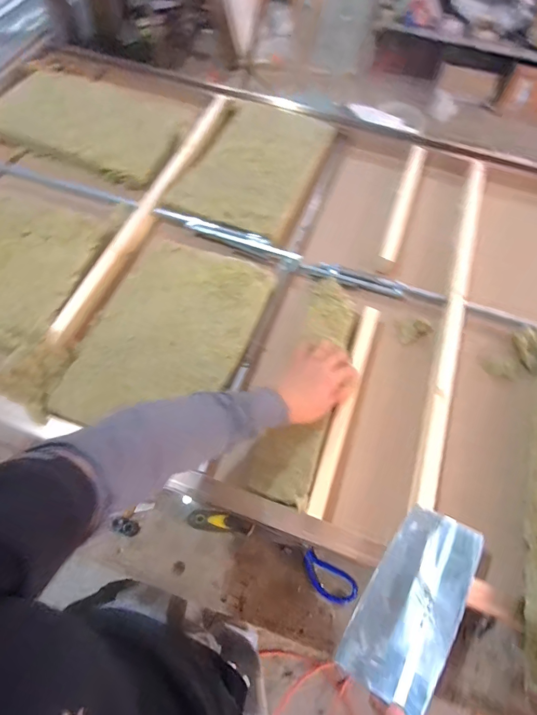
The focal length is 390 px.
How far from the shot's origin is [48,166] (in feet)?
3.060

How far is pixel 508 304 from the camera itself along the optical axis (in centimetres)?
112.7

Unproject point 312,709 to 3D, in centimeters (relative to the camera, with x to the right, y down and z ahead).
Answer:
(12.8, 102.7, 114.3)

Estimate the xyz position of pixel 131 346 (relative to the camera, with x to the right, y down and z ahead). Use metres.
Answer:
(-0.238, -0.019, 0.680)

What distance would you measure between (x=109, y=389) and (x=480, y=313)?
709 millimetres

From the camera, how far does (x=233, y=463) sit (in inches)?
25.25

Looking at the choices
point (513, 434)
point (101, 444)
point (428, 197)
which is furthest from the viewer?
point (428, 197)

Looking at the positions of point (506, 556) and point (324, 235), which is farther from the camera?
point (324, 235)

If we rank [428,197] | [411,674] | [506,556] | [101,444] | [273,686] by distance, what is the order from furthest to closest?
[273,686] > [428,197] > [506,556] > [411,674] > [101,444]

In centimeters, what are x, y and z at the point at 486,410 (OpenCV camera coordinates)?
(39.2, 9.5, 70.4)

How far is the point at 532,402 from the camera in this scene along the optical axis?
68.3 cm

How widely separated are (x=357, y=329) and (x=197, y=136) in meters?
0.620

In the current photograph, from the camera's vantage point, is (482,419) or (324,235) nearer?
(482,419)

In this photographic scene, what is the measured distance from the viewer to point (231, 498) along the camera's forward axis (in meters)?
0.629

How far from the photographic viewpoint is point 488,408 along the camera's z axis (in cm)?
70.4

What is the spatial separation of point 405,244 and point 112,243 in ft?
1.976

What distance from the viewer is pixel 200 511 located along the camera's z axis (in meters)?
0.670

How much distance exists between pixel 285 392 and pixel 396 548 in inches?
9.70

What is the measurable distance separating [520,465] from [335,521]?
31.6cm

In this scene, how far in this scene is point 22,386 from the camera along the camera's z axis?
624mm

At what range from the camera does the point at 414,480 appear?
2.043 feet

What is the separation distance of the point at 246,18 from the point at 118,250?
224.7 cm

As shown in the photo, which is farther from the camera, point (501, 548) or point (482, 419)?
point (482, 419)
